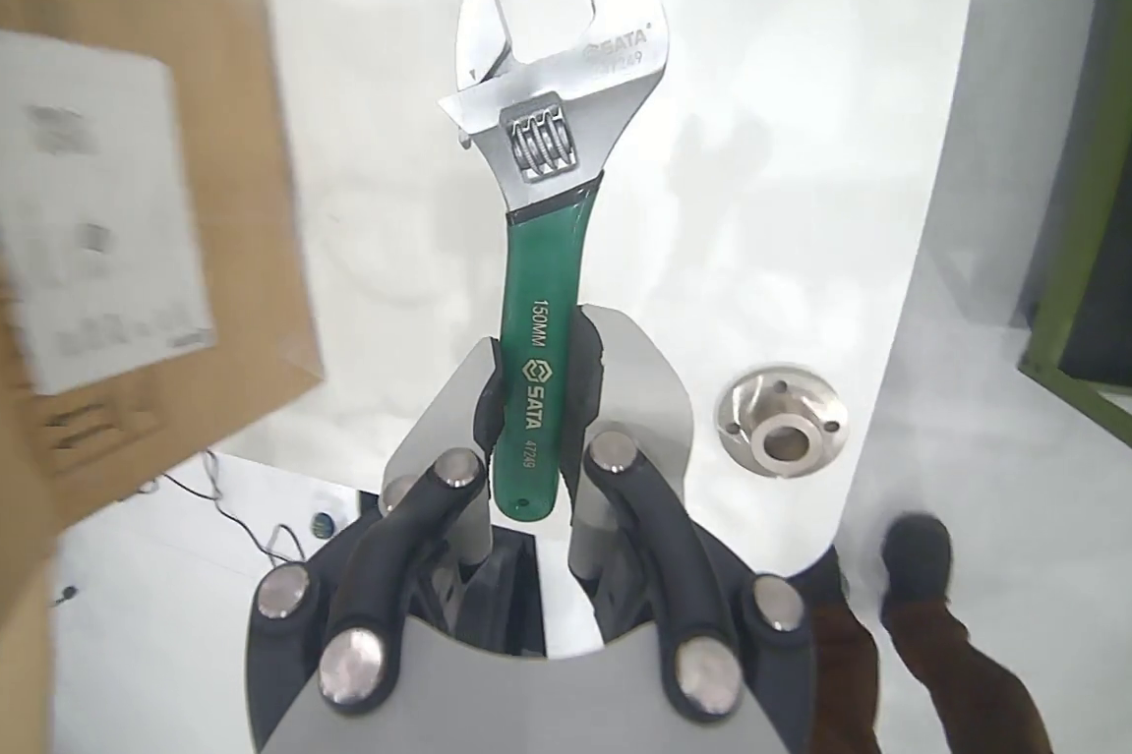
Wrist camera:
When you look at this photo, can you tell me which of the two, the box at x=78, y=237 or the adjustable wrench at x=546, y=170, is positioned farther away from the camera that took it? My answer is the box.
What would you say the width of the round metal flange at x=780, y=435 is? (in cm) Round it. 6 centimetres wide.
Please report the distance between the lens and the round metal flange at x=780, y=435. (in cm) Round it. Roughly 21 centimetres from the viewpoint.
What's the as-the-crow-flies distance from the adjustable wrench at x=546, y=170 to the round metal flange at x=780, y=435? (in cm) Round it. The distance is about 17 centimetres.
